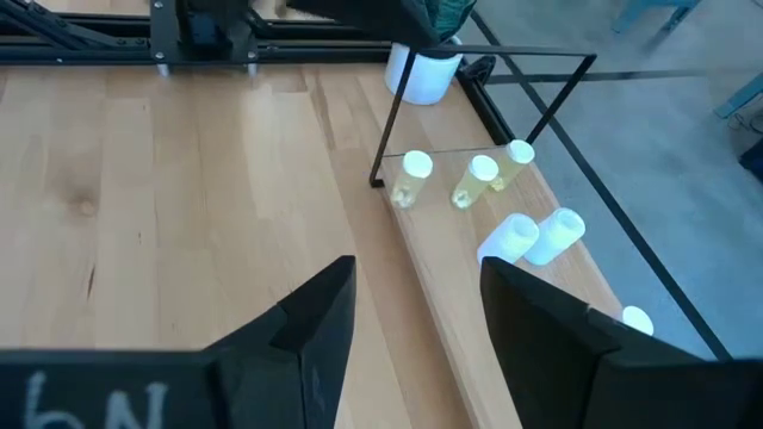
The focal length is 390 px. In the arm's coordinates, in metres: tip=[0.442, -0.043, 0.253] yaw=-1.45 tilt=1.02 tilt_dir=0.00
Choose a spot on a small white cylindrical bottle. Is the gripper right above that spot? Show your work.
Small white cylindrical bottle: pixel (563, 227)
Going straight down, the gripper lands at: (331, 423)
Offset right in the picture: about 0.187 m
Offset up in the picture: about 0.148 m
Picture right, in the arm's axes = (cos(yaw), sin(yaw)) = (cos(-1.45), sin(-1.45)) = (0.121, -0.993)
Picture up, in the arm's axes = (-sin(yaw), cos(yaw)) = (0.993, 0.121)
Move = offset right * picture right + offset up * picture up = 0.187 * (0.121, -0.993) + 0.148 * (0.993, 0.121) = (0.170, -0.168) m
Goal = tip + move = (0.442, -0.043) + (0.170, -0.168) = (0.612, -0.211) m
Distance to move = sqrt(0.170^2 + (-0.168)^2) = 0.239 m
Lined up (within 0.02 m)? 0.239 >= 0.02, so no
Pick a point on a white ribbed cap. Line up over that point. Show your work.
White ribbed cap: pixel (483, 167)
Going straight down, the gripper lands at: (331, 423)
Offset right in the picture: about 0.117 m
Offset up in the picture: about 0.203 m
Picture right, in the arm's axes = (cos(yaw), sin(yaw)) = (cos(-1.45), sin(-1.45)) = (0.121, -0.993)
Picture up, in the arm's axes = (-sin(yaw), cos(yaw)) = (0.993, 0.121)
Move = offset right * picture right + offset up * picture up = 0.117 * (0.121, -0.993) + 0.203 * (0.993, 0.121) = (0.216, -0.092) m
Goal = tip + move = (0.442, -0.043) + (0.216, -0.092) = (0.658, -0.135) m
Distance to move = sqrt(0.216^2 + (-0.092)^2) = 0.235 m
Lined up already (within 0.02 m)? 0.235 >= 0.02, so no
